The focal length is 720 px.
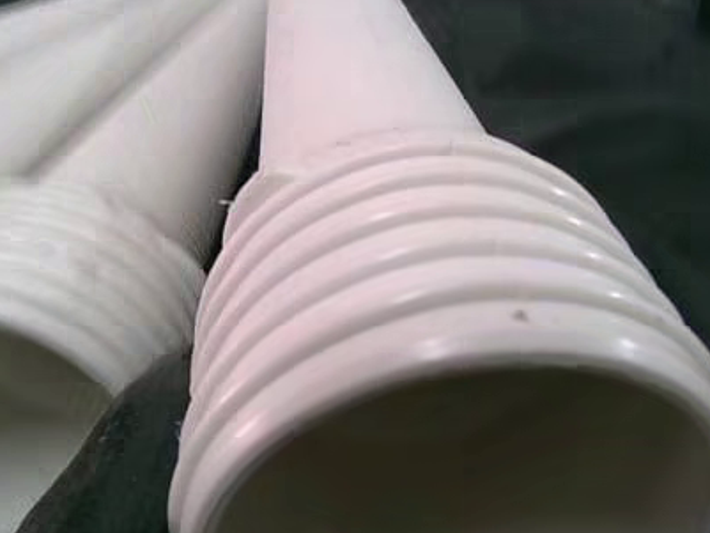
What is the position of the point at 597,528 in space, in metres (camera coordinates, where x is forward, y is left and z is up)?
(0.065, -0.022, -0.024)

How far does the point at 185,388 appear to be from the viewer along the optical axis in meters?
0.07

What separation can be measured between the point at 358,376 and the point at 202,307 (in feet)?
0.09

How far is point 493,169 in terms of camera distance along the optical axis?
0.07 metres

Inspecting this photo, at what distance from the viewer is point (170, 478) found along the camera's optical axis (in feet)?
0.20

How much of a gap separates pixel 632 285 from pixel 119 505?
0.152 feet

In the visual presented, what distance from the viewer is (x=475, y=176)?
0.07 meters

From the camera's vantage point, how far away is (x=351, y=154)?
0.07m

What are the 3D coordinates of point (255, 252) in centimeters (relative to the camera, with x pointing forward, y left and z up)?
(6.6, 0.9, 0.1)

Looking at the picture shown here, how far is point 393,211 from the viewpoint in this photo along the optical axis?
6.1cm

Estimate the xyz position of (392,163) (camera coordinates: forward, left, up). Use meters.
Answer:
(0.067, -0.003, 0.010)

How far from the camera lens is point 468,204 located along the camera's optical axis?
6.2 cm

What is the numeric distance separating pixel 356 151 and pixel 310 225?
0.01 meters

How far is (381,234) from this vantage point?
0.06 m

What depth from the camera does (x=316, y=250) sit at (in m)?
0.06

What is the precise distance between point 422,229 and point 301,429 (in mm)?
19

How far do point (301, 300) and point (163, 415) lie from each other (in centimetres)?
2.0
